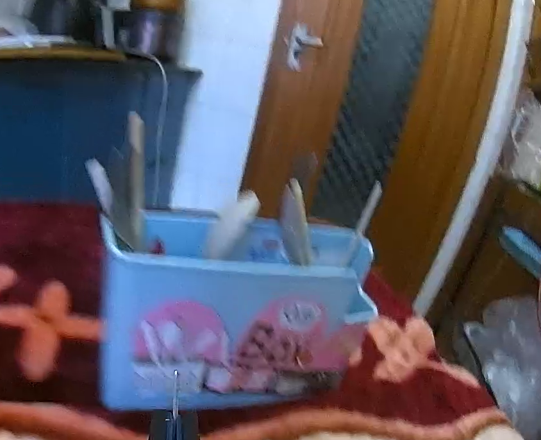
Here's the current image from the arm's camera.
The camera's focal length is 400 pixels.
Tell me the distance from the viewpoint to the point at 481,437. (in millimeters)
287 millimeters
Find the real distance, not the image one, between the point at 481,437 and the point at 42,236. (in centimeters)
48.4 centimeters
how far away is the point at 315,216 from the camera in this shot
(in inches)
63.0 inches
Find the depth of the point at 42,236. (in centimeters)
37.3 centimeters
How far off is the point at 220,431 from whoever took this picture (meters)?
0.219 meters
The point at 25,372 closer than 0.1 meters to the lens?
No
